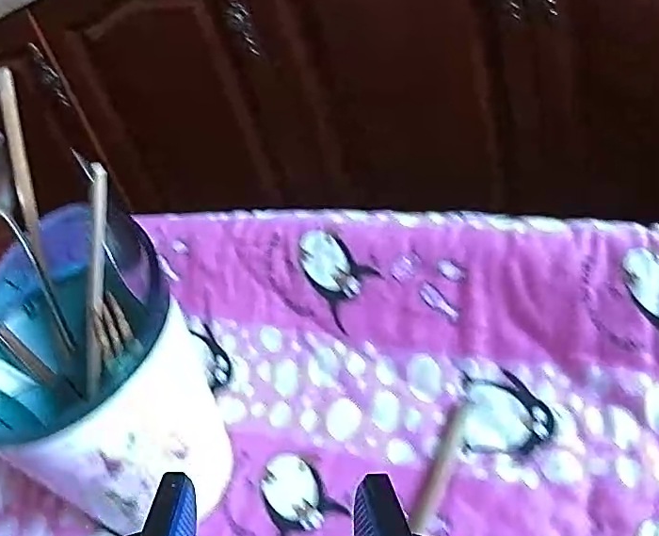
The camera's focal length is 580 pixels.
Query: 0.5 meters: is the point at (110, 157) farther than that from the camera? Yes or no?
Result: yes
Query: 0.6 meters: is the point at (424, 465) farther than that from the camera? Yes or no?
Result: no
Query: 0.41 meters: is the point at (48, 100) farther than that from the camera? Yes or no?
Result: yes
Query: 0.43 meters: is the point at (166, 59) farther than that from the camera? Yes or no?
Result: yes
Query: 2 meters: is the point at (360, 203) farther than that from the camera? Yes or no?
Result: no
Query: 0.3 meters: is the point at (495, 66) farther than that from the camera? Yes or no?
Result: yes
